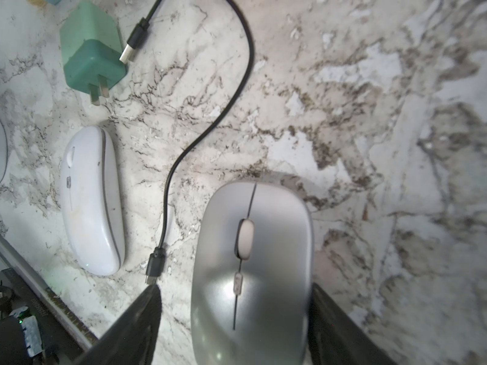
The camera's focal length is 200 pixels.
### Does the loose green charger at 91,60 lie on the left-hand or right-hand side of the gripper?
left

### What is the projected distance from the fingertips to the loose green charger at 91,60 along the approach direction?
0.096m

### For the fingertips to meet the silver wireless mouse at 251,253, what sideways, vertical and forward/back shift is required?
right 0.010m, up 0.023m, forward 0.003m

